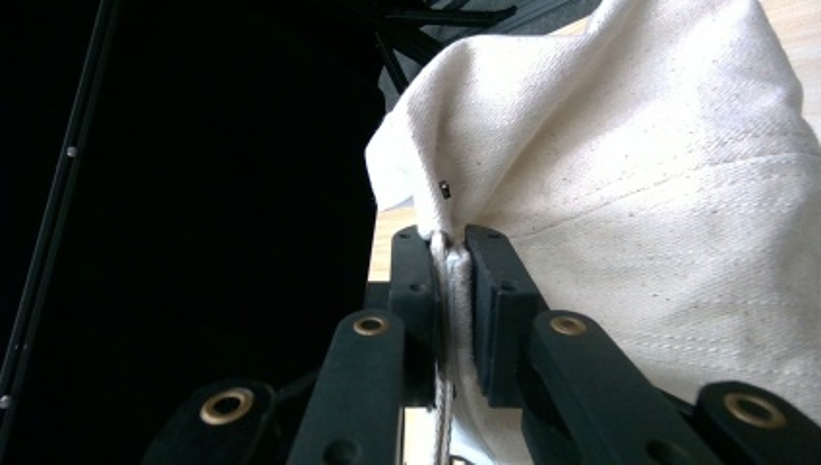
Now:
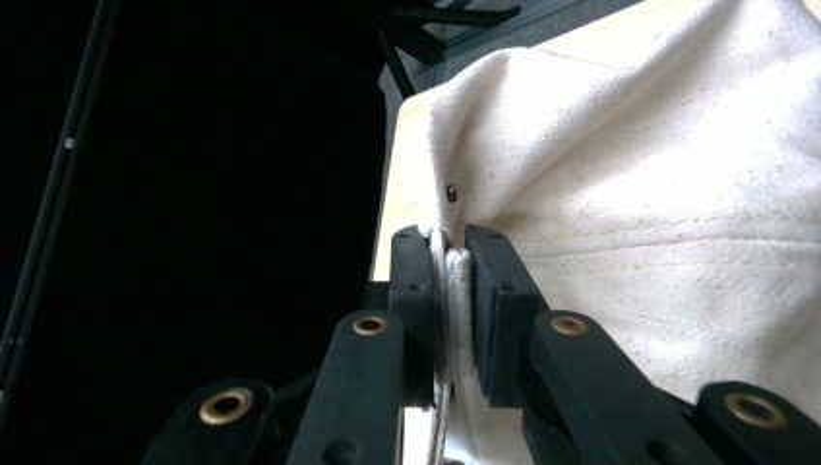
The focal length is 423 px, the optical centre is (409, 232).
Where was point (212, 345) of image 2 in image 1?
[214, 349]
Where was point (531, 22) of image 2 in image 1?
[527, 21]
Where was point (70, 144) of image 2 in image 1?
[72, 153]
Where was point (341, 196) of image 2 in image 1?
[341, 199]
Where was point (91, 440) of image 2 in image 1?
[97, 444]
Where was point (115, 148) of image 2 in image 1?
[116, 155]
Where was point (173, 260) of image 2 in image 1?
[175, 265]
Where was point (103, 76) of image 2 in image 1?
[103, 85]
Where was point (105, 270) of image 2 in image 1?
[108, 275]
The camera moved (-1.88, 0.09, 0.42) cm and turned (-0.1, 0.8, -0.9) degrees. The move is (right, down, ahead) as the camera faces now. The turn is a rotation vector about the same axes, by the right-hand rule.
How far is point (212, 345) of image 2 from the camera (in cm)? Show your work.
Match in image 1: (214, 349)
Lens distortion: small
Corrected for the turn = (214, 349) rotated by (0.1, -0.8, 0.9) degrees = (205, 346)
Parallax in x = 205 - 212 = -7 px, too small to triangulate
Depth by eye ≈ 108.2 cm
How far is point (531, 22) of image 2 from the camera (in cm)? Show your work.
Match in image 1: (527, 21)
Lens distortion: small
Corrected for the turn = (527, 21) rotated by (0.1, -0.8, 0.9) degrees = (524, 23)
Parallax in x = 524 - 531 = -7 px, too small to triangulate
Depth by eye ≈ 131.5 cm
